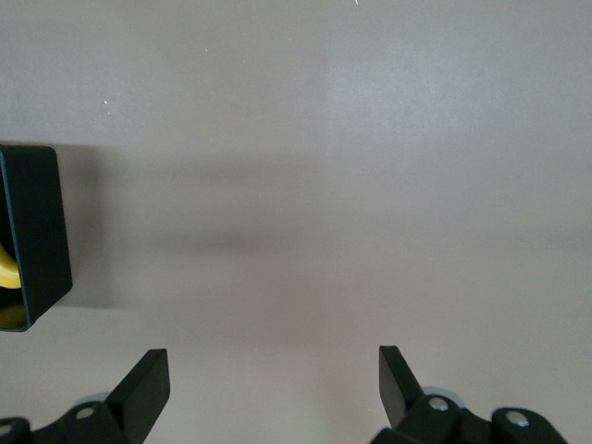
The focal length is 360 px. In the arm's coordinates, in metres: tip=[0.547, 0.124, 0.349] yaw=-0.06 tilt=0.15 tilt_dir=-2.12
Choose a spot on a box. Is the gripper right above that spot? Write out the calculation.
Box: pixel (37, 230)
Going straight down, the gripper lands at: (305, 204)
Gap right in the image ≈ -0.346 m
Gap up in the image ≈ -0.020 m
Image right, in the arm's axes = (cos(yaw), sin(yaw)) = (cos(-0.06), sin(-0.06)) = (0.998, -0.060)
Image up, in the arm's axes = (-sin(yaw), cos(yaw)) = (0.060, 0.998)
Move = gap right × image right + gap up × image up = -0.346 × (0.998, -0.060) + (-0.020) × (0.060, 0.998) = (-0.347, 0.001) m
New position = tip + move = (0.547, 0.124) + (-0.347, 0.001) = (0.200, 0.125) m
Length of the move = √((-0.347)² + 0.001²) = 0.347 m
Lined up (within 0.02 m)? 0.347 ≥ 0.02, so no
